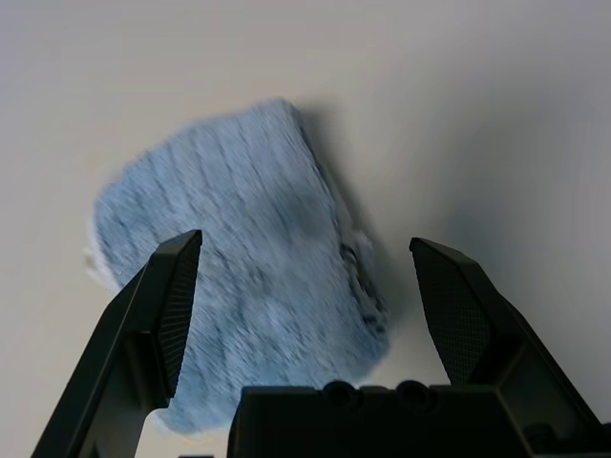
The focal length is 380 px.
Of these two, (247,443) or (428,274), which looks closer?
(247,443)

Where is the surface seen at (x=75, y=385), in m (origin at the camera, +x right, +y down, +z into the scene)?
(-0.038, 0.027, 0.064)

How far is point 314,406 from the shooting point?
0.208ft

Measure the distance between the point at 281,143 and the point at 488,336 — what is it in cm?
13.0

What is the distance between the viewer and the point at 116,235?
0.20 metres

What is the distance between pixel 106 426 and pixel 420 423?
54 millimetres

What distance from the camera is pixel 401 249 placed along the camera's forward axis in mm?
197

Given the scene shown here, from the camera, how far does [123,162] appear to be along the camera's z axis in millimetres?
250

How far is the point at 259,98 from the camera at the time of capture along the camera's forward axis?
0.23 m

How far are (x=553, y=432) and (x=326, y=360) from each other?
103 millimetres

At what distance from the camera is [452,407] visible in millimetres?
64

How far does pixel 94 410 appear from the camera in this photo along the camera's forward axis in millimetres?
60

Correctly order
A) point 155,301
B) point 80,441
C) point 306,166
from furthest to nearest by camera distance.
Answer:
point 306,166, point 155,301, point 80,441

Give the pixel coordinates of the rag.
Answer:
[239, 287]

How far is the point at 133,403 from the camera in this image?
7.8 centimetres

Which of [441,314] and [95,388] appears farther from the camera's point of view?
[441,314]

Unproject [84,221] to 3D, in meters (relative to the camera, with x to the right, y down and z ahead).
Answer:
(-0.146, -0.005, 0.252)
